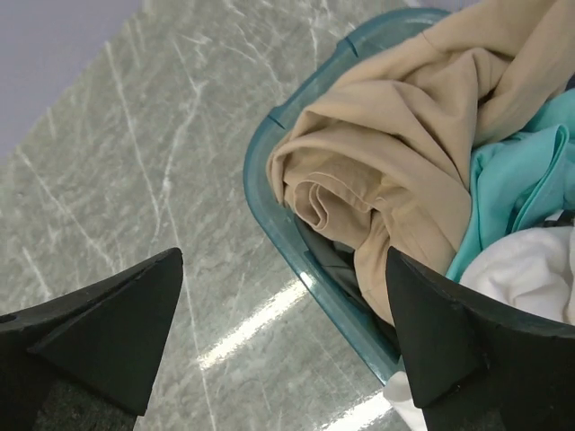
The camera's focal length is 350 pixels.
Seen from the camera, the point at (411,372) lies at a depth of 4.5 inches.
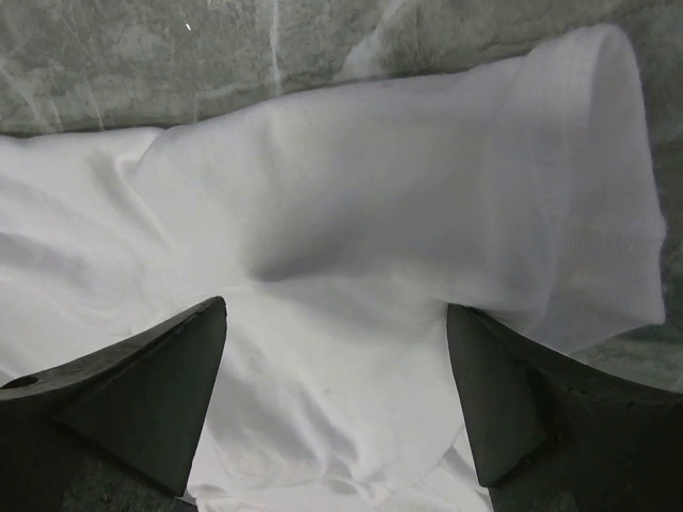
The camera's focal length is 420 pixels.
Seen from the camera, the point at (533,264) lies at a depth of 4.8 inches.
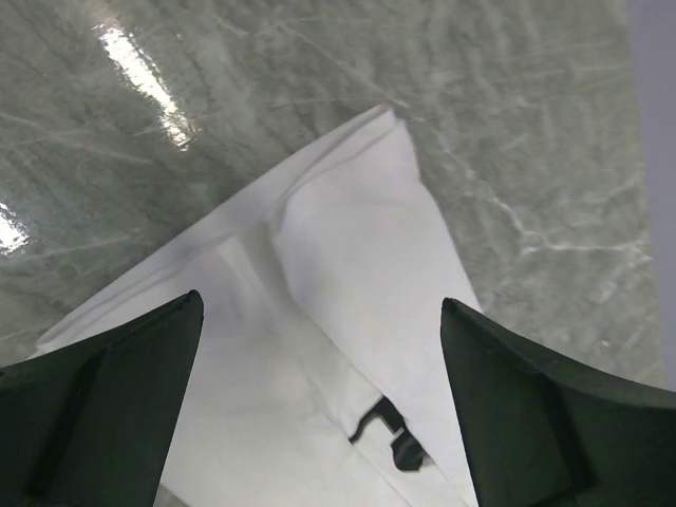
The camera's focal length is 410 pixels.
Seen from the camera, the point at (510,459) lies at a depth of 3.5 inches.
